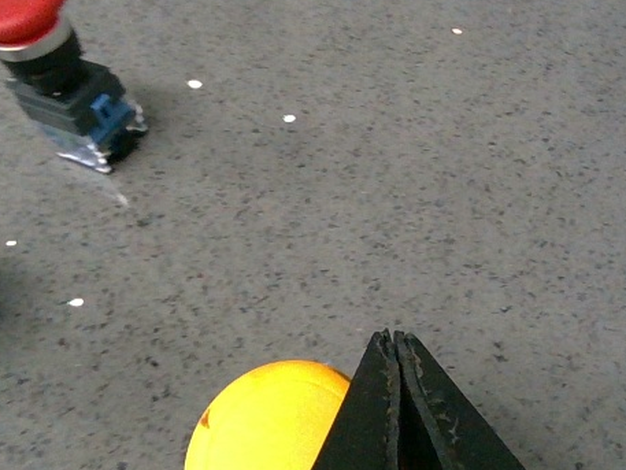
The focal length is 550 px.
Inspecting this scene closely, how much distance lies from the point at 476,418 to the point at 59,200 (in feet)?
0.71

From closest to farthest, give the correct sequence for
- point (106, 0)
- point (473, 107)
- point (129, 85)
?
point (473, 107) → point (129, 85) → point (106, 0)

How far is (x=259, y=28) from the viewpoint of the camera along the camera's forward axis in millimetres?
289

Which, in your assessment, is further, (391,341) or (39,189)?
(39,189)

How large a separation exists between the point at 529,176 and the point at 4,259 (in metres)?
0.22

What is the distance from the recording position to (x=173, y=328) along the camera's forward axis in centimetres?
20.1

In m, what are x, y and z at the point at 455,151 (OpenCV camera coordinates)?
(0.061, -0.036, 0.229)

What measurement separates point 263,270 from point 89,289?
0.224 ft

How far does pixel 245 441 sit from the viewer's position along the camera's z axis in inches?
3.99

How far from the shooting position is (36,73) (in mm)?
201

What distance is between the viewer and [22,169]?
25.2 centimetres

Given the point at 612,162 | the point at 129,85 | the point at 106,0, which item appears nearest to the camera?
the point at 612,162

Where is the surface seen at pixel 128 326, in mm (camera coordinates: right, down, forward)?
(-68, 34, 203)

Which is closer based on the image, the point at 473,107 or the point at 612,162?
the point at 612,162

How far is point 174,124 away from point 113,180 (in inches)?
1.54

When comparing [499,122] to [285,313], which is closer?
[285,313]

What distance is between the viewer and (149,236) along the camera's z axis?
224 millimetres

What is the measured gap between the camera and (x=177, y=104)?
264mm

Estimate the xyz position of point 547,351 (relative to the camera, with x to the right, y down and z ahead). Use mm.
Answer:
(78, 39, 180)

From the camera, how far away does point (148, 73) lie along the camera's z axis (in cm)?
27.8

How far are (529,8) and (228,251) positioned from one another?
19.7 cm

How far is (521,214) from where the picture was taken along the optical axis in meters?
0.21

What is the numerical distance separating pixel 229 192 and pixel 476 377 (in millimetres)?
122
